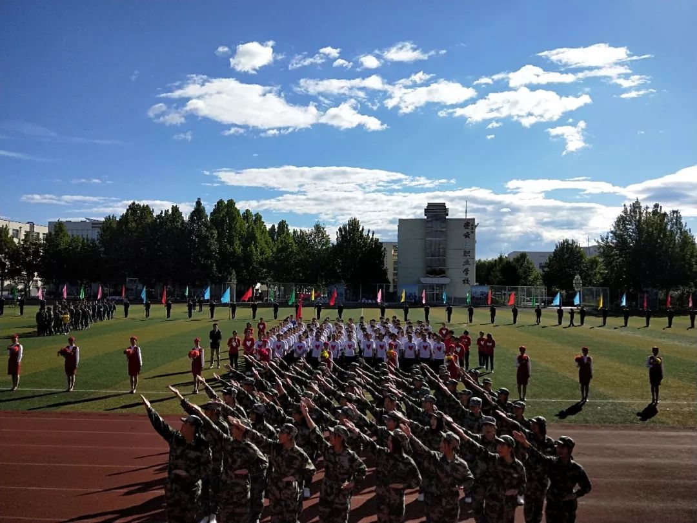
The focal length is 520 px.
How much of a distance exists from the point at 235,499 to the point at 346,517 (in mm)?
1549

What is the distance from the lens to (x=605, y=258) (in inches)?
2869

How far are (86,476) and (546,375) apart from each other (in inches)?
654

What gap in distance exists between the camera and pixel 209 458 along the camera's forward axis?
7203mm

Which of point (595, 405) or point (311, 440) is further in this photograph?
point (595, 405)

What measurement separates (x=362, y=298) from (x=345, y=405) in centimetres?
6555

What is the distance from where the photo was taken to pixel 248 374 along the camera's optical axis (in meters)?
11.9

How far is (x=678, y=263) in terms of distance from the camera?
6394 cm

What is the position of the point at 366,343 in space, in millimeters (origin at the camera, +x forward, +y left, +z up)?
(19875, -673, -3095)

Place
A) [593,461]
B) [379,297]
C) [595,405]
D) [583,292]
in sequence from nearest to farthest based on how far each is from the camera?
[593,461] < [595,405] < [379,297] < [583,292]

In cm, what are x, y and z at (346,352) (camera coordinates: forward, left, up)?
(1955, 8, -341)

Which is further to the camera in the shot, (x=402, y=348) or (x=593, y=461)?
(x=402, y=348)

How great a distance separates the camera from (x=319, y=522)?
285 inches

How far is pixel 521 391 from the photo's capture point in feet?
56.2

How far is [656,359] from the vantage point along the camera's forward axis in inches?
625

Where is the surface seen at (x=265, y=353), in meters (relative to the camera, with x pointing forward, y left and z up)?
(17.06, 2.70, -2.99)

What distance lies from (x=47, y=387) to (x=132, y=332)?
16.1 m

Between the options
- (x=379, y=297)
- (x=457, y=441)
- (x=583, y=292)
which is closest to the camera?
(x=457, y=441)

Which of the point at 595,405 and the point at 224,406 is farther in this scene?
the point at 595,405

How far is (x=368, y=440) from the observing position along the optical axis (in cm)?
748

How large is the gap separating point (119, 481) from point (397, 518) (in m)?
5.83

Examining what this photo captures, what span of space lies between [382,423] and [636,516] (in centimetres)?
440

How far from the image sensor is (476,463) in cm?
751
